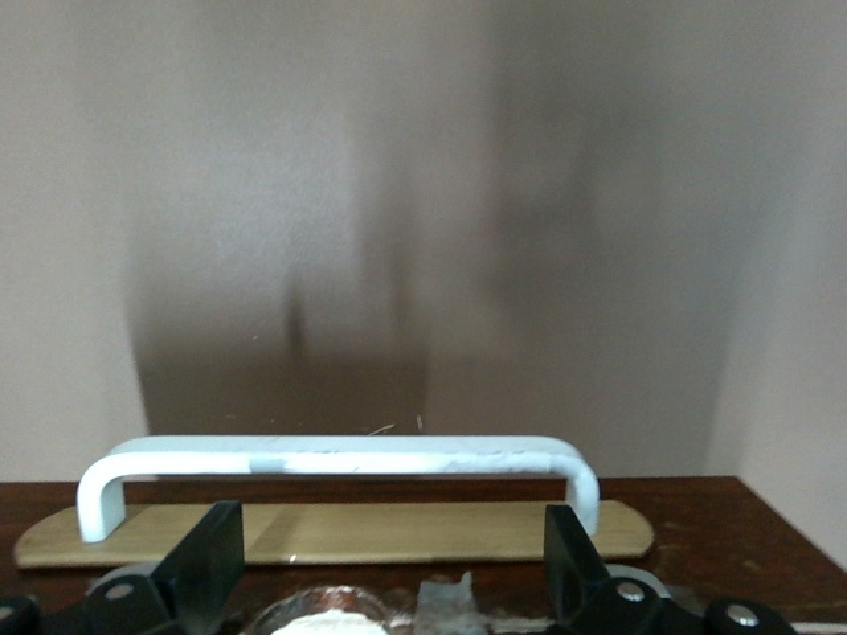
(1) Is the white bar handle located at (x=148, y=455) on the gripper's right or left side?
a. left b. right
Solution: a. left
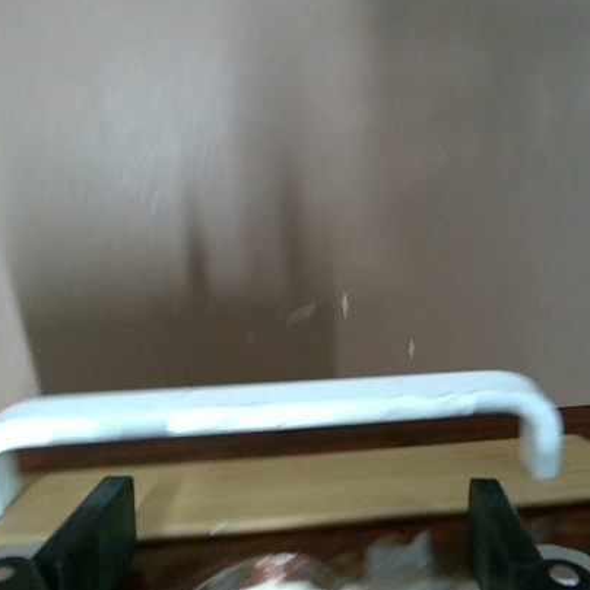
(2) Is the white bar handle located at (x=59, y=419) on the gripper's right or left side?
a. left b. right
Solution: a. left
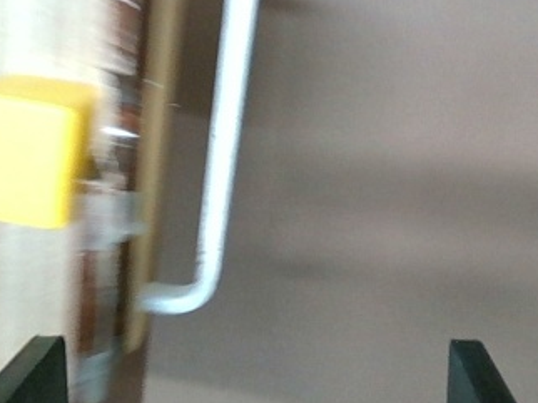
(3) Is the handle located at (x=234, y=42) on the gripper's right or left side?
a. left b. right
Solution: a. left
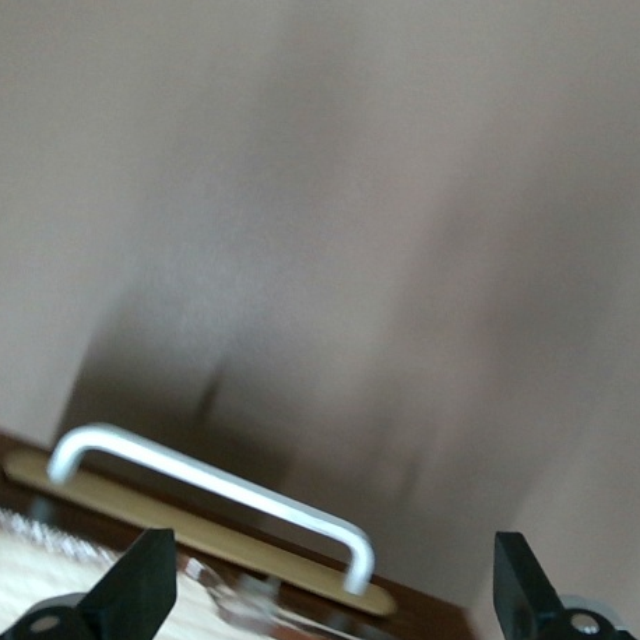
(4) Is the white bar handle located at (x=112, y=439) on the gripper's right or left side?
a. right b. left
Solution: b. left
